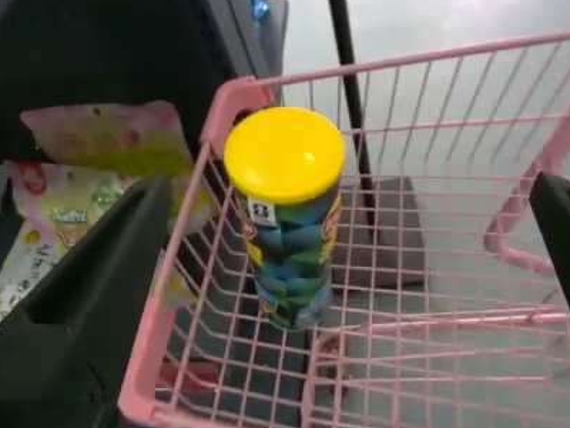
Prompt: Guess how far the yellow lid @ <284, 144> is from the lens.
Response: Approximately 27.4cm.

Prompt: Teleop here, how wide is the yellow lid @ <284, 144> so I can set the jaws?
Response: 7.0cm, roughly.

